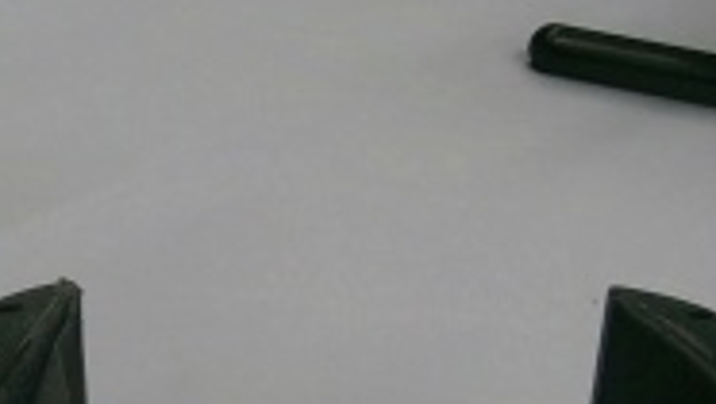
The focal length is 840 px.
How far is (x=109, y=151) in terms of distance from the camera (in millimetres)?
247

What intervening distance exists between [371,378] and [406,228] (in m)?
0.06

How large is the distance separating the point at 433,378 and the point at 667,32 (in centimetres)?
22.5

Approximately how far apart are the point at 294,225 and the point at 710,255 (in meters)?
0.13

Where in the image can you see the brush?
(679,71)

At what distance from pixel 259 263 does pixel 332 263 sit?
0.02m

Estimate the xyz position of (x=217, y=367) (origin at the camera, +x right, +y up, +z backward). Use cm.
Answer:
(-3.4, -4.0, -19.7)

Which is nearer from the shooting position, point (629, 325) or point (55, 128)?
point (629, 325)

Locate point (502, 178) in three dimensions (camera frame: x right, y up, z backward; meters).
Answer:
(0.045, 0.006, -0.276)

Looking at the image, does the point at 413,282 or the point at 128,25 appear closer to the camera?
the point at 413,282

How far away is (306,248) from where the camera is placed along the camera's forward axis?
234 mm

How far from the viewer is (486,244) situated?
0.25 m

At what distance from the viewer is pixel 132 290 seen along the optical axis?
0.687 feet

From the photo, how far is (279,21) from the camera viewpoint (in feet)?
1.05

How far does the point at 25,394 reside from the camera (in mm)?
76

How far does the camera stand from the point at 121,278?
21.1 cm

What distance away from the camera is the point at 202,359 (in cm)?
19.8
